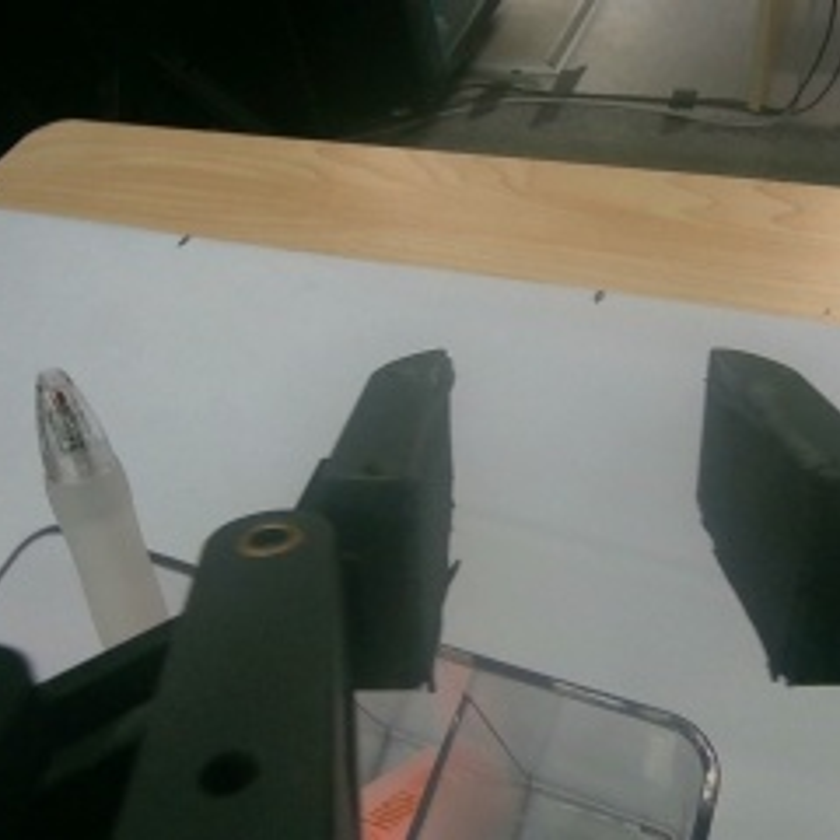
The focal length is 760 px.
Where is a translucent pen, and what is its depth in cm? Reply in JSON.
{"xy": [89, 495], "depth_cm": 11.4}
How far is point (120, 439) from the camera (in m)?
0.288
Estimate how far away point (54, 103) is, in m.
1.013
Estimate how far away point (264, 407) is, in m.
0.286
